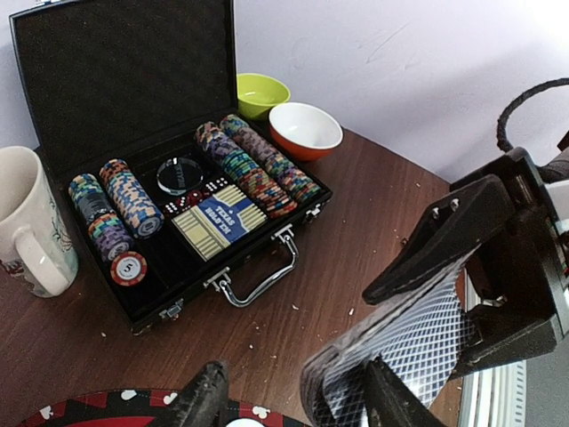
Q: How far forward of the tool tip is the mug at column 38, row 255, along the tool axis, in cm? Round it.
A: Approx. 7 centimetres.
Q: Find the offset of the orange bowl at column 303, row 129 from the fingertip point, expressed in the gripper frame. Give it in cm. Round it.
A: Right by 1 centimetre / up by 2 centimetres / forward by 44 centimetres.
Q: sideways move needed to align with the mug, in cm? Round it.
A: Left by 18 centimetres.
Q: I'm trying to aim at the case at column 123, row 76 — tell me the sideways and up/down shift. Give it in cm. Round it.
A: Left by 21 centimetres / up by 12 centimetres.
Q: How far forward must the end effector still travel before its fingertips draw even with the case, in cm? Round it.
A: Approx. 28 centimetres.
